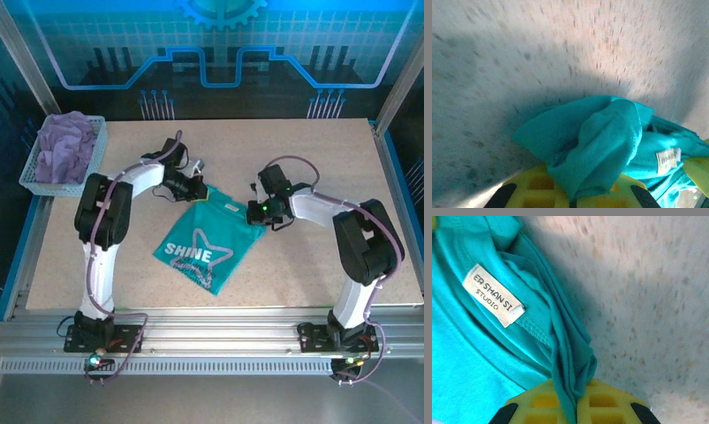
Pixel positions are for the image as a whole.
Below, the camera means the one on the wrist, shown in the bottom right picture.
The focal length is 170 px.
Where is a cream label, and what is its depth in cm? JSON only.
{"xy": [493, 294], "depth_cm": 9.1}
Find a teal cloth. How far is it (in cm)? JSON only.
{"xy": [570, 367], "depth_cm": 7.5}
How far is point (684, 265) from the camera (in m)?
0.087
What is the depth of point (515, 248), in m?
0.103
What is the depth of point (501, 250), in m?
0.100
